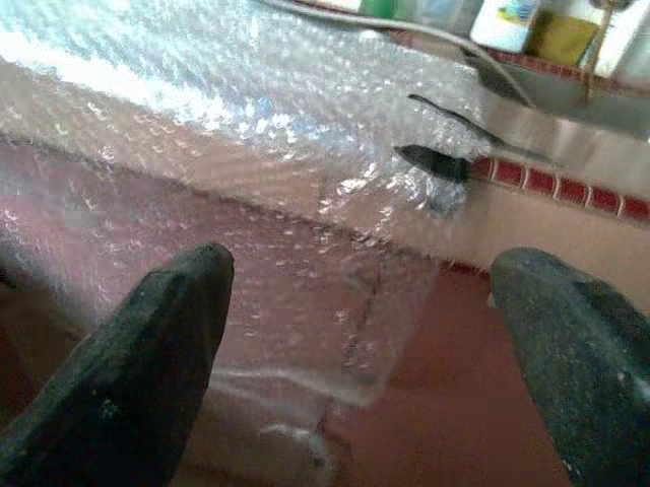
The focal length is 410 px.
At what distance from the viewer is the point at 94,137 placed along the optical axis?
277 millimetres

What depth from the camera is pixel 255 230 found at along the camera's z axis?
0.296 metres

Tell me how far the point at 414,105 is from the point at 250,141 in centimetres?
10.9

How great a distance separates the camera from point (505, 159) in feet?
0.822

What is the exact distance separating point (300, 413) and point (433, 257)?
31.6cm

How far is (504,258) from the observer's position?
9.8 centimetres

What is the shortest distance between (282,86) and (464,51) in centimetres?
47.4

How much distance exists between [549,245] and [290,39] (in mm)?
235

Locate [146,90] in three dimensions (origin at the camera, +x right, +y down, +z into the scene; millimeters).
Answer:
(-107, -88, 247)

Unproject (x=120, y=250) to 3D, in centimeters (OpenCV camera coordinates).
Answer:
(-17.5, 1.2, 35.2)

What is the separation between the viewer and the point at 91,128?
0.272 meters

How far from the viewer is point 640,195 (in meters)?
0.254

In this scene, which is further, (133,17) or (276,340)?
(276,340)

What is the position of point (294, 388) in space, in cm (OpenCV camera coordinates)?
(-3.2, 16.5, 44.2)

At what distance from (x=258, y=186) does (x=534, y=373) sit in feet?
0.693

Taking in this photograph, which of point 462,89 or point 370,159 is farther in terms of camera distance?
point 462,89

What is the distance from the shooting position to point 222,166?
26.4 centimetres

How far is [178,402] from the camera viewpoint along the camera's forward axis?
2.77 inches

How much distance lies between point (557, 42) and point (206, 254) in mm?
766

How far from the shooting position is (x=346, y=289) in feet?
1.016

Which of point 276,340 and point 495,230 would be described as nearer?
point 495,230

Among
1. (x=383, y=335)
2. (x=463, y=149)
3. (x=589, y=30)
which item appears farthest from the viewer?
(x=589, y=30)

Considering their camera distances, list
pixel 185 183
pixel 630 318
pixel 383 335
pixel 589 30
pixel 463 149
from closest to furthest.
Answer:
pixel 630 318
pixel 463 149
pixel 185 183
pixel 383 335
pixel 589 30
